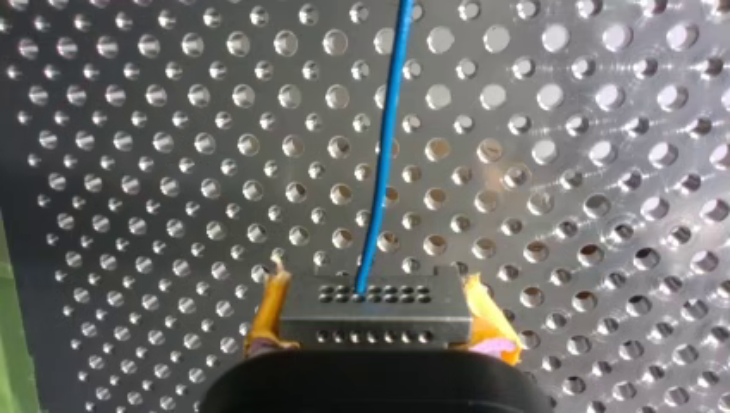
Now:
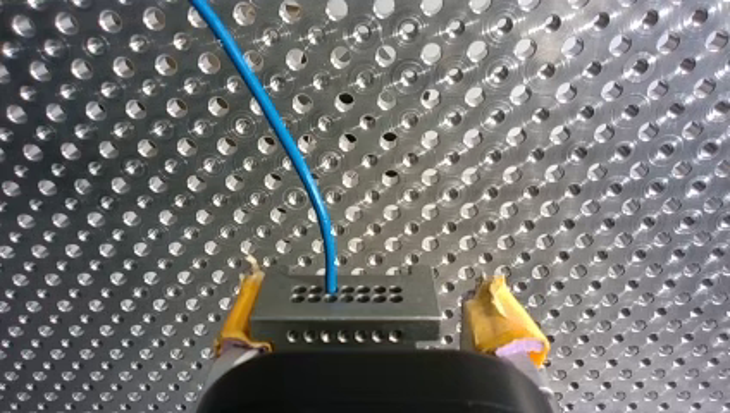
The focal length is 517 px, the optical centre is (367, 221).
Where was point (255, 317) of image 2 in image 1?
on the gripper
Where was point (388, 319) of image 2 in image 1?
moved
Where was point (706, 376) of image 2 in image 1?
out of view
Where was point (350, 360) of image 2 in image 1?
on the gripper
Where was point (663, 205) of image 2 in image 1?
out of view
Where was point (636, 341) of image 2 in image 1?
out of view
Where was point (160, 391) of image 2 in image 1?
out of view
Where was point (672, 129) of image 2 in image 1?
out of view
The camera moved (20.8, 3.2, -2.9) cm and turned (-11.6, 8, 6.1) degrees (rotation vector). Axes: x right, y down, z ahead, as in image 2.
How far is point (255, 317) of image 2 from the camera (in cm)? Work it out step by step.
In image 1: it moves with the camera, so can't triangulate
Depth ≈ 11.8 cm
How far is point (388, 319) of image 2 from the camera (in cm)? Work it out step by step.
In image 1: it moved, so can't triangulate
Depth ≈ 11.7 cm
